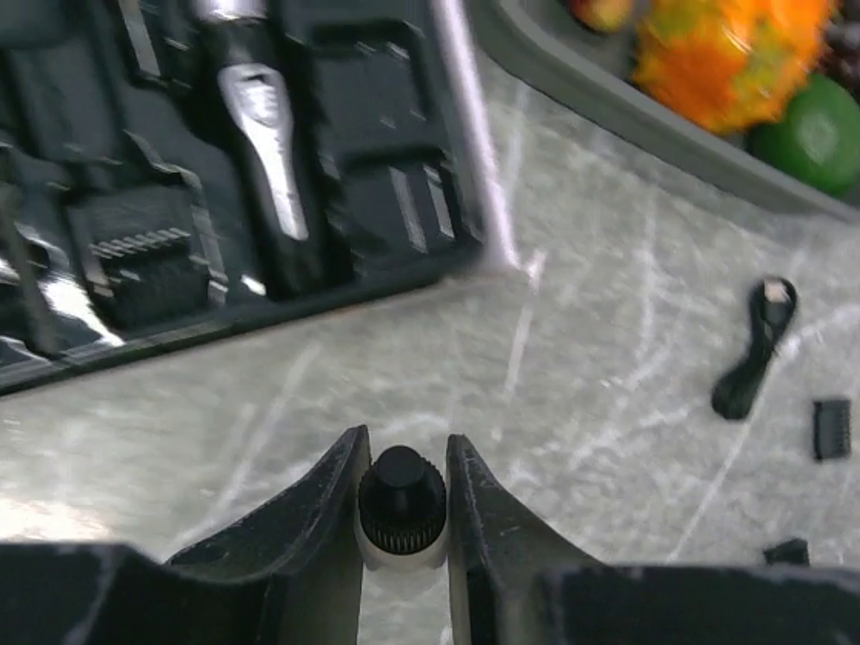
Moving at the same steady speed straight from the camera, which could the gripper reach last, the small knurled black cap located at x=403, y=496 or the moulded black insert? the moulded black insert
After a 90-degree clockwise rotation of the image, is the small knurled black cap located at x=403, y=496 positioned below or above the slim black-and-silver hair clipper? below
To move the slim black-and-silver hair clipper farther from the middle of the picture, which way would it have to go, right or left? left
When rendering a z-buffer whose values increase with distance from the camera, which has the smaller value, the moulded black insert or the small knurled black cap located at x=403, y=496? the small knurled black cap
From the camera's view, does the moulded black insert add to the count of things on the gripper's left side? yes
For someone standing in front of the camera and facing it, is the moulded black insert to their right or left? right
